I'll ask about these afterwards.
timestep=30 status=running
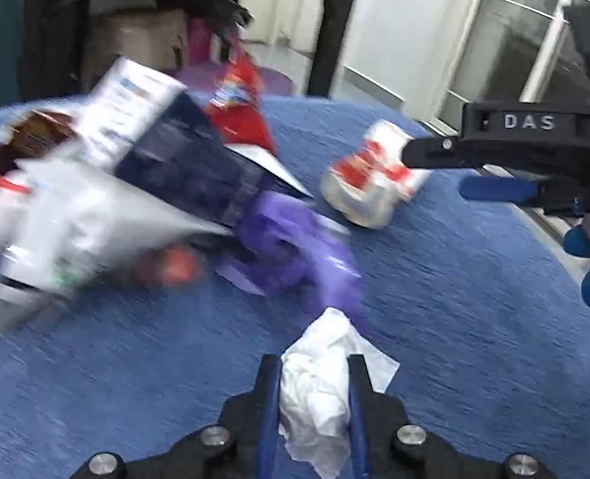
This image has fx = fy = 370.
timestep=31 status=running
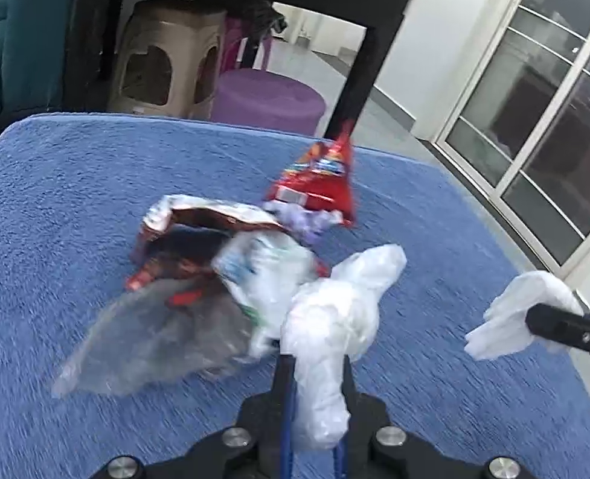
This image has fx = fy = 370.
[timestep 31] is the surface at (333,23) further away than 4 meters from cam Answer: no
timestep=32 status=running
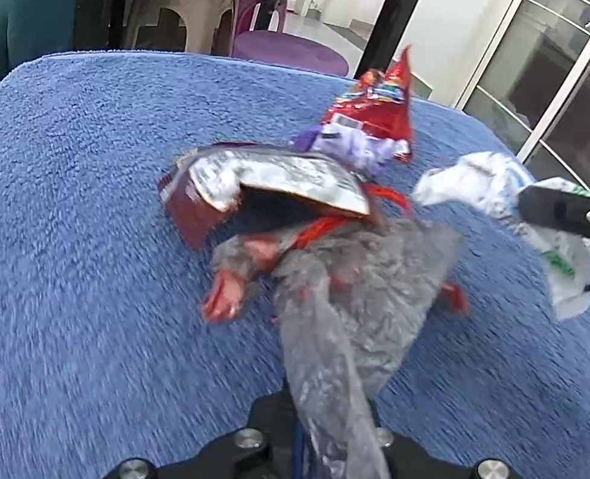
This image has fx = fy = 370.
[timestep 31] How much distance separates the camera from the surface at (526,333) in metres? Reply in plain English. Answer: From the look of it, the surface at (526,333) is 0.172 meters from the camera.
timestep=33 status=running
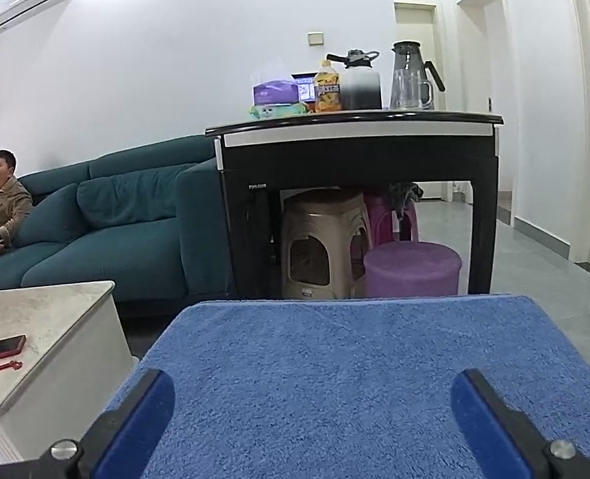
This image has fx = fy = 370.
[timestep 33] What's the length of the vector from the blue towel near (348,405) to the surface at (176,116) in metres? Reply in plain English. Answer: The distance from the blue towel near (348,405) to the surface at (176,116) is 2.006 meters.
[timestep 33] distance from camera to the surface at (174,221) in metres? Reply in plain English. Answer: From the lens, the surface at (174,221) is about 1.564 meters away.
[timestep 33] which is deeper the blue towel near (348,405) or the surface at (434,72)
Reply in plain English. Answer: Between the surface at (434,72) and the blue towel near (348,405), the one that lies farther from the camera is the surface at (434,72).
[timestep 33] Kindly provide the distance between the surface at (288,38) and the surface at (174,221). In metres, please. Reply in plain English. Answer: distance from the surface at (288,38) to the surface at (174,221) is roughly 1.215 meters
